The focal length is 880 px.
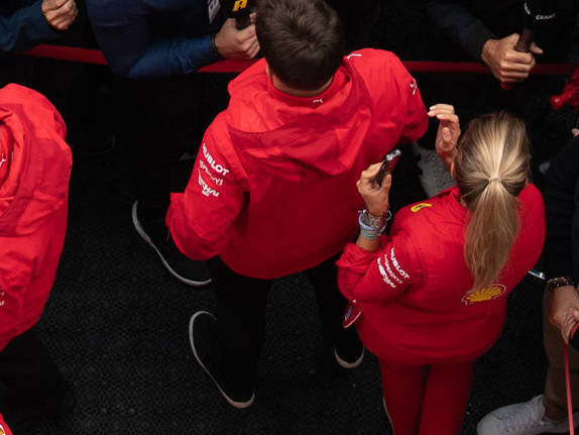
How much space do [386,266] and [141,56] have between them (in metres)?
1.34

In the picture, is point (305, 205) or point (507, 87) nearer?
point (305, 205)

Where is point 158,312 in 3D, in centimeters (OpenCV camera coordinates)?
(-58, 42, 390)

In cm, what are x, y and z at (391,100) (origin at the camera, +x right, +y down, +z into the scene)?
(32, -37, 280)

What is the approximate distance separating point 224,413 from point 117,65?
1.49 meters

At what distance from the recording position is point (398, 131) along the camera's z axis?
9.39 ft

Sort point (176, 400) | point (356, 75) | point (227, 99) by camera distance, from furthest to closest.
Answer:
point (227, 99), point (176, 400), point (356, 75)

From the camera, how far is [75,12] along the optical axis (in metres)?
3.29

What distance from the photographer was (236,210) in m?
2.66

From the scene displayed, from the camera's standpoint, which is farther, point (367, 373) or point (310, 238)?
point (367, 373)

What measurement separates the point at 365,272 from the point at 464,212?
38cm

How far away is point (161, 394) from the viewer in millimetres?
3689

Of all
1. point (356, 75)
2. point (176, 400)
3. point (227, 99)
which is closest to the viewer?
point (356, 75)

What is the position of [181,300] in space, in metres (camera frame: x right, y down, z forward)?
(-0.49, 0.37, 3.95)

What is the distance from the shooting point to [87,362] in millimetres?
3737

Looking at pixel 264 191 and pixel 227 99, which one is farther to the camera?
pixel 227 99

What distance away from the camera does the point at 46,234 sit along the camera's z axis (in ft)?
8.99

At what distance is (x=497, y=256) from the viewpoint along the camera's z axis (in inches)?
96.6

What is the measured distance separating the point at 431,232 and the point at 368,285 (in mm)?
277

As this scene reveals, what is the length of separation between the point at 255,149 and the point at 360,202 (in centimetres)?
56

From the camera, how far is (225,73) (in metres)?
4.55

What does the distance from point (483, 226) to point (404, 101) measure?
614mm

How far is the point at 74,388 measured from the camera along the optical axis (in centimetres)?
367
